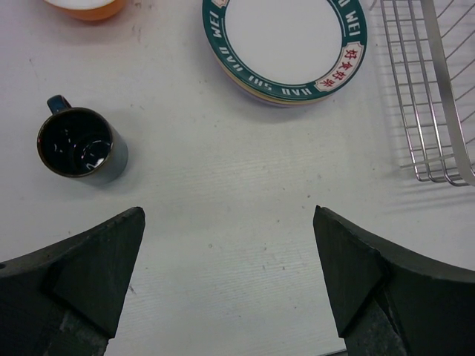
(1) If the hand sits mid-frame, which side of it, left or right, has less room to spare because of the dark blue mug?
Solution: left
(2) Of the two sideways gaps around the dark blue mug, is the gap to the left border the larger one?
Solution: no
